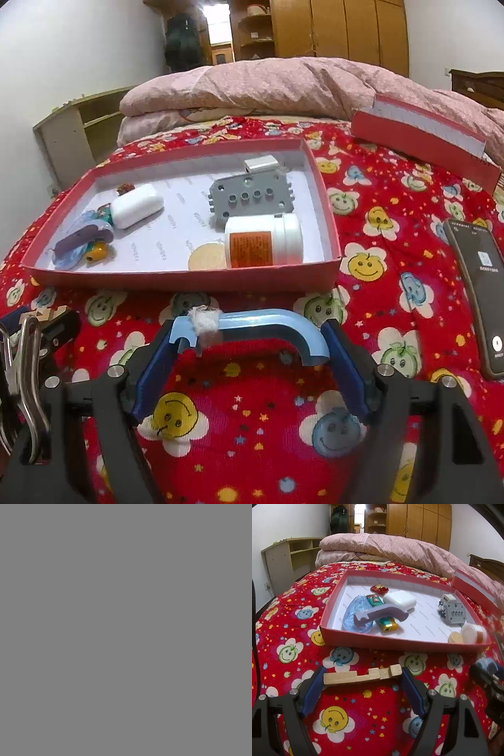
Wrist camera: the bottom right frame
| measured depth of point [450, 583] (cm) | 47.1 |
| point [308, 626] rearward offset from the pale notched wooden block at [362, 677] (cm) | 4.7 |
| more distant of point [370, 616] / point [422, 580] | point [422, 580] |
